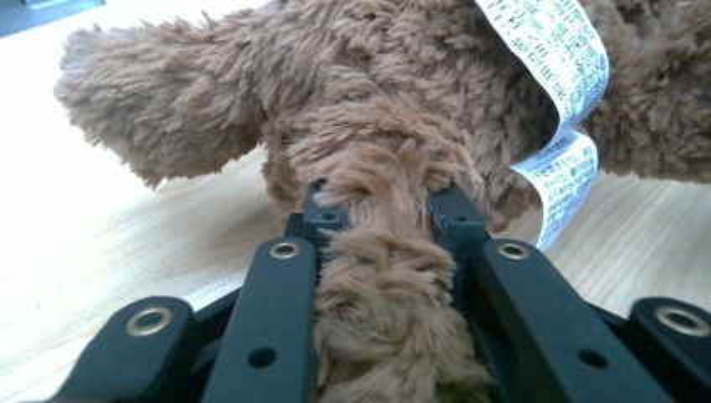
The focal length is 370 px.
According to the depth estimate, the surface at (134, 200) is 22.9 cm from the camera.
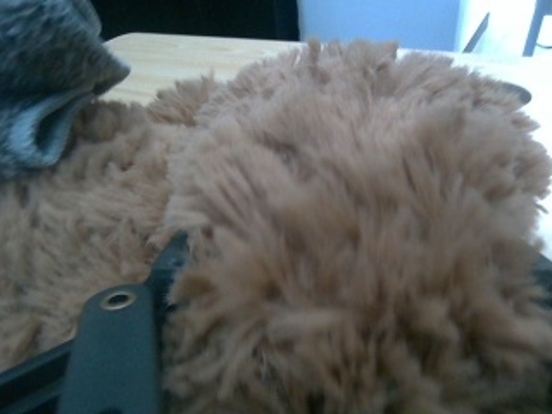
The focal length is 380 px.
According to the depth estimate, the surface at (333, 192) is 6.8 cm from the camera.
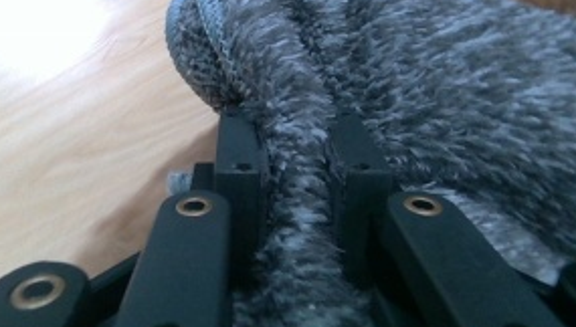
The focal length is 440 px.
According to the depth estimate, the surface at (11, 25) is 27.8 cm from the camera.
